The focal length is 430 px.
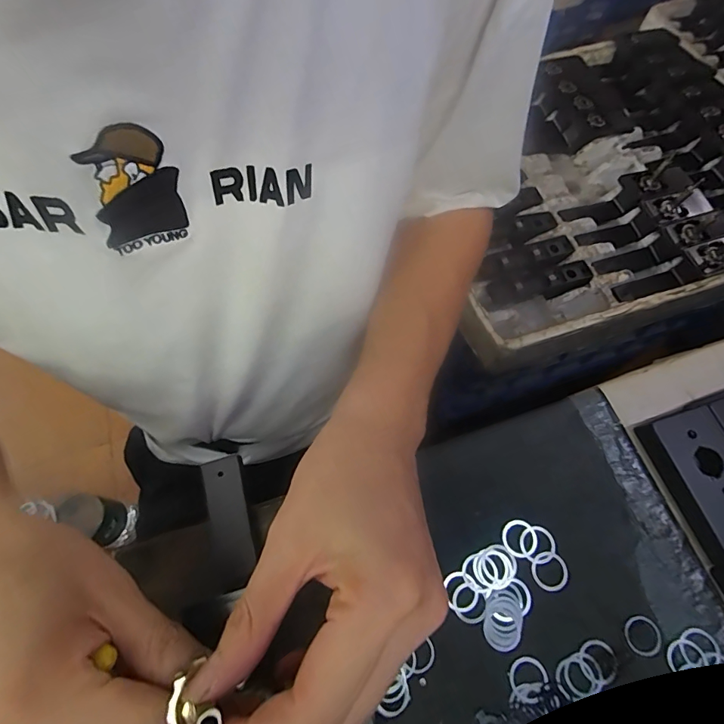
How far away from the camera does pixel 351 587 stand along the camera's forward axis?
0.157 m

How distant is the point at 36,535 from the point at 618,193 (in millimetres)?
783

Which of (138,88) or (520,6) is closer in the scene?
(138,88)

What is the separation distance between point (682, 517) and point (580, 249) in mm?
395

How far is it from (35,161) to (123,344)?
0.403 ft

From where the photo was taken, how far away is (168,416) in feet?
1.180

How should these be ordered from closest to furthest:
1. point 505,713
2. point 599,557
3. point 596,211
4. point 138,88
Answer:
point 138,88
point 505,713
point 599,557
point 596,211

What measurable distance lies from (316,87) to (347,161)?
0.121 feet

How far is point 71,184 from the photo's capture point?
0.179 meters

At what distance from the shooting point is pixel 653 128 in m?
0.730

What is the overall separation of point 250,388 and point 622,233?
62.3 centimetres

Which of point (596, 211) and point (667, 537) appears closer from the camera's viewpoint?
point (667, 537)

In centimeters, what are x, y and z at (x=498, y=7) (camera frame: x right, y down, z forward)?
(6.5, -16.9, 20.4)

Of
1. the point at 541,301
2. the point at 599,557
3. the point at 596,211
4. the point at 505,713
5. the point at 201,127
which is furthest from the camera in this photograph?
the point at 596,211

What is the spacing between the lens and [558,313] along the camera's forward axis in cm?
59.2

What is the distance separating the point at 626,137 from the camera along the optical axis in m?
0.684

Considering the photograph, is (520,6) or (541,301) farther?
(541,301)

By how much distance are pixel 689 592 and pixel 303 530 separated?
0.979 ft

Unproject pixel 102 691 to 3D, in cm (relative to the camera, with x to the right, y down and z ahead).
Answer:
(-10.1, 12.9, 16.7)

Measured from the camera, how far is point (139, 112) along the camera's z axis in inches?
6.77

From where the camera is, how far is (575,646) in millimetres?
292

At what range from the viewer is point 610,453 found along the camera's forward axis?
34.0cm

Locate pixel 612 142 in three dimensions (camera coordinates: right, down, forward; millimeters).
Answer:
(402, -352, 685)
